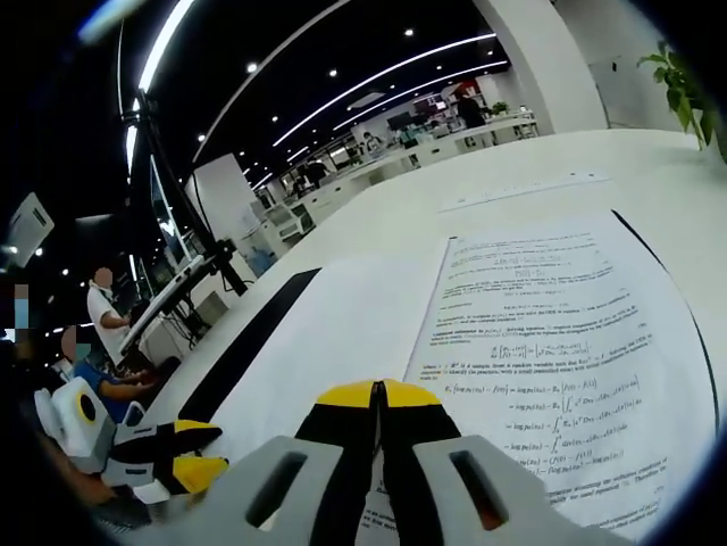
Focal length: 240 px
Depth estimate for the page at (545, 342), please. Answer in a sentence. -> Relative to the camera, the page at (545, 342) sits at a depth of 9.7 centimeters.
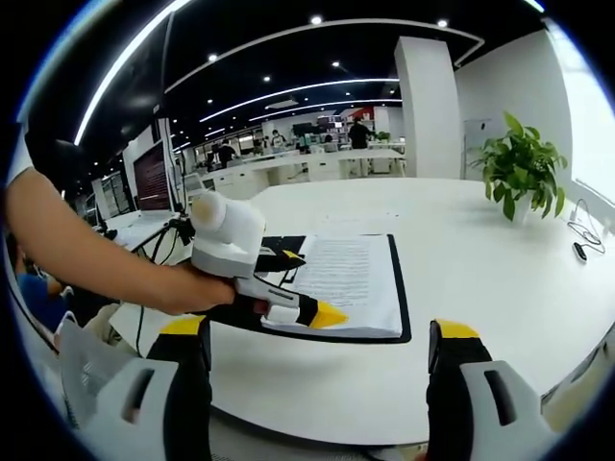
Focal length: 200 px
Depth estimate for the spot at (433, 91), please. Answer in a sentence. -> Relative to the camera, the spot at (433, 91) sits at a depth of 185.8 centimeters.
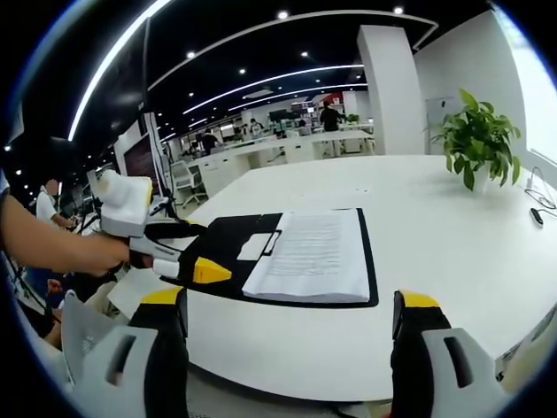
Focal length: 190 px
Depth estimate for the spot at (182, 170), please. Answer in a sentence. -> Relative to the camera, the spot at (182, 170) sits at a depth of 305.7 centimeters.
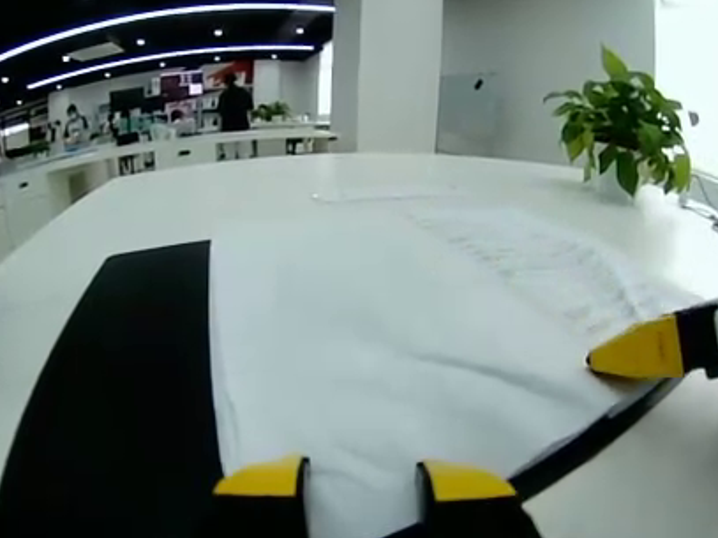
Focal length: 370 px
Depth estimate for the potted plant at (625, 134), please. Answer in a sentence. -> Relative to the camera, the potted plant at (625, 134) sits at a depth of 63.5 centimeters.
